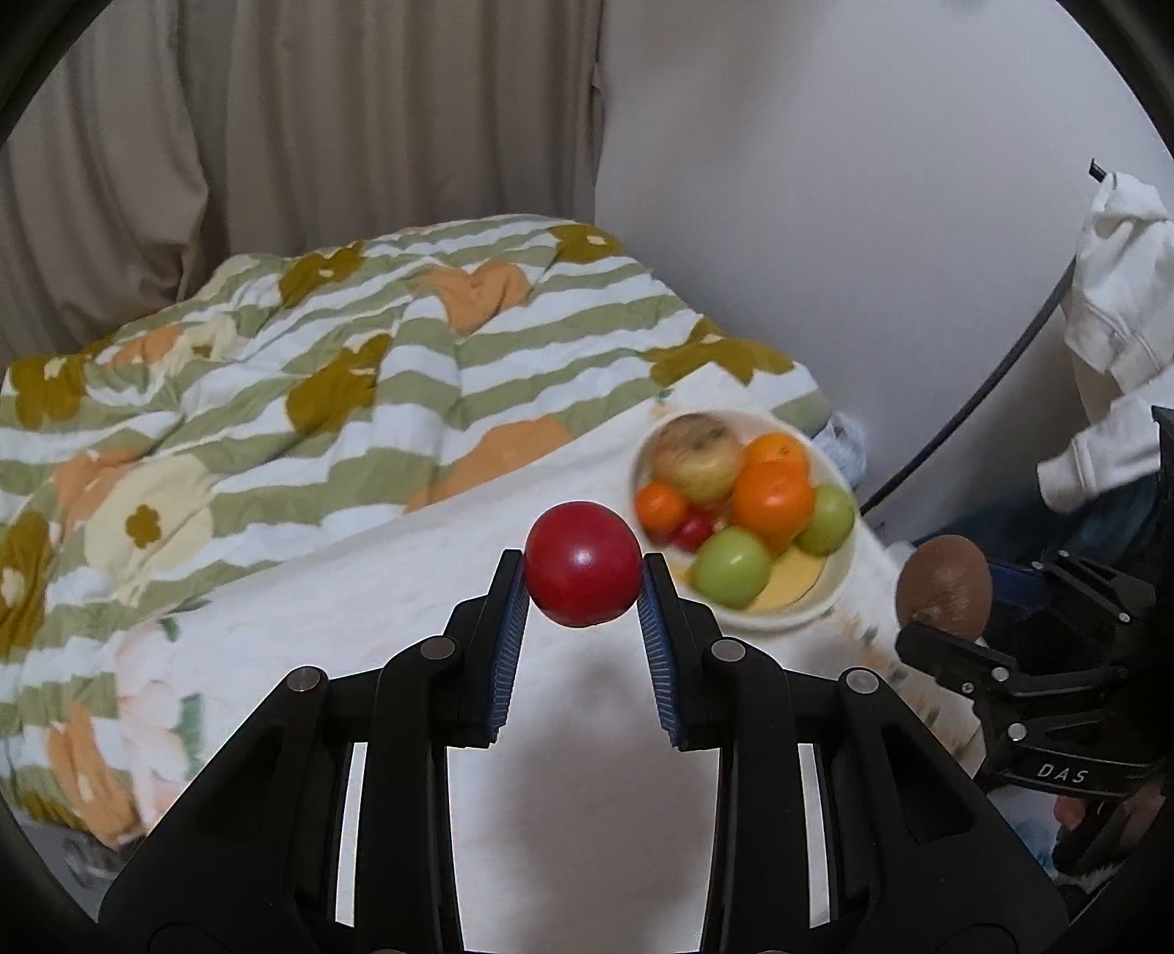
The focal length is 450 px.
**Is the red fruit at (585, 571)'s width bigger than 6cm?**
Nope.

